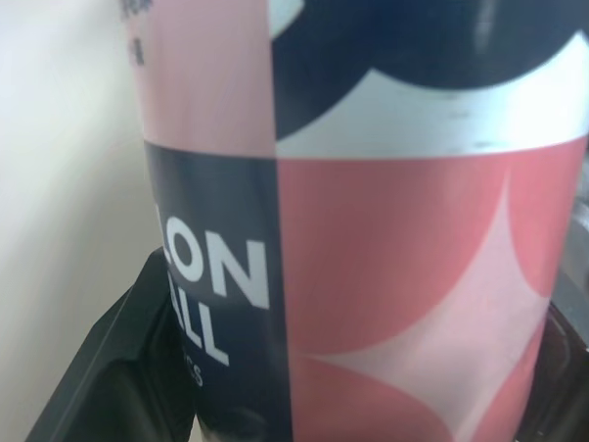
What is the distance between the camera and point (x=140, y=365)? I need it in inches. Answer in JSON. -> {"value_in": 2.2}
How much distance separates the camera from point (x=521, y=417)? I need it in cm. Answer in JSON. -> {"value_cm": 6.2}
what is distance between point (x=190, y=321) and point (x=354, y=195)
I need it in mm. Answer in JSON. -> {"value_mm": 32}
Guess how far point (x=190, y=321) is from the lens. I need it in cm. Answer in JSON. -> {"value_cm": 5.8}
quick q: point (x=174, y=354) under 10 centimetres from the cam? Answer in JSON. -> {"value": true}
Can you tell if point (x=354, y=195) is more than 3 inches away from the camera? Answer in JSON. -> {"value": false}
